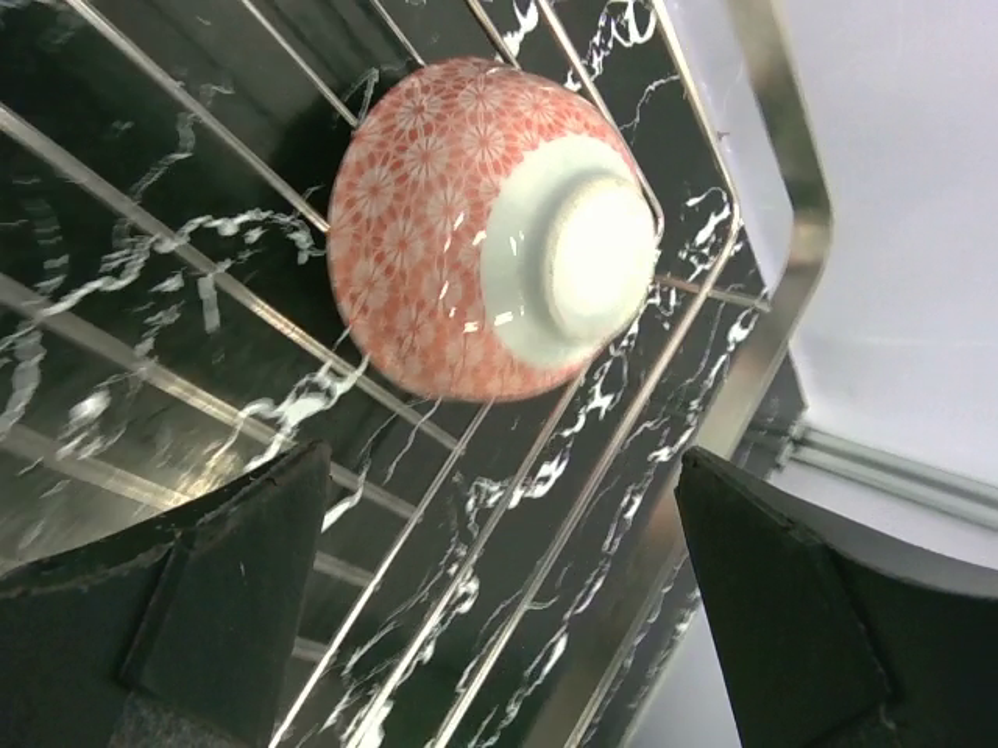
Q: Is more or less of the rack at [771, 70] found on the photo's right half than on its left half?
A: More.
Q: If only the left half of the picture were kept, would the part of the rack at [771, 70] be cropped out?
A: Yes.
